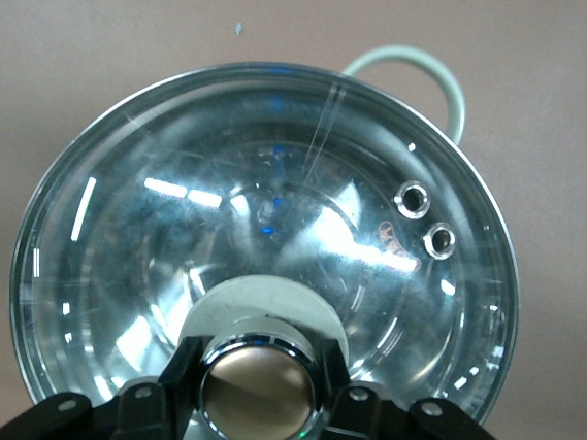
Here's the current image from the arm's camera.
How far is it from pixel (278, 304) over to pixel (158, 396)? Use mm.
59 millimetres

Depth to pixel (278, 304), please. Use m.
0.159 metres

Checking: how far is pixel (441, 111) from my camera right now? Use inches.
12.5 inches

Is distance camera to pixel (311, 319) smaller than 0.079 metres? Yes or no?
No

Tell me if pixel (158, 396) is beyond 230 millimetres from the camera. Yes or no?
No

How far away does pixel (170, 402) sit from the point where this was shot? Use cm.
11.9 centimetres

